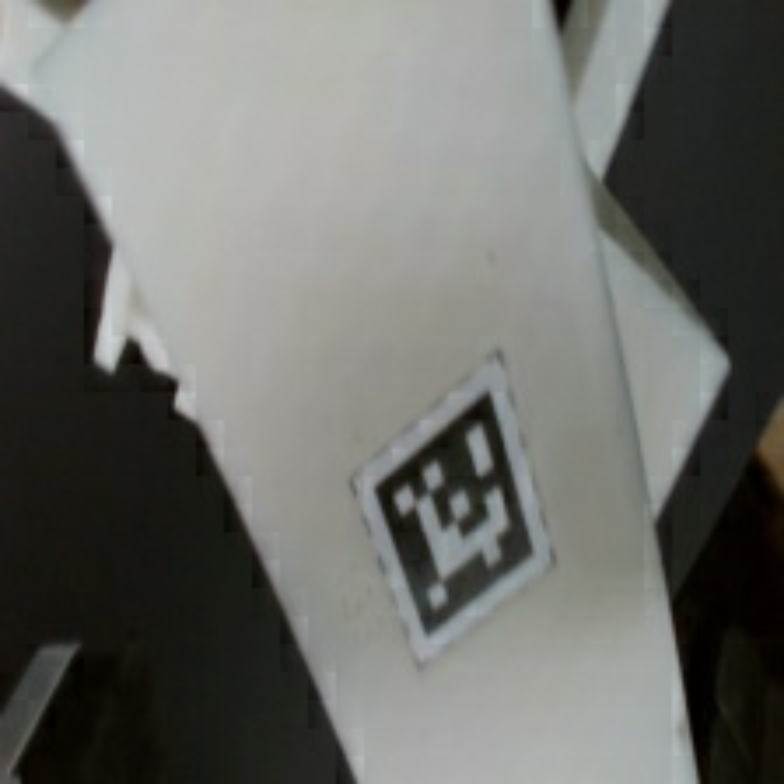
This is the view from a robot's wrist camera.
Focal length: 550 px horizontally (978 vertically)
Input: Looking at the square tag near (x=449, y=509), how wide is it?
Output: 24 mm.
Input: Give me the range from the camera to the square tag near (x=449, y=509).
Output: 85 mm.
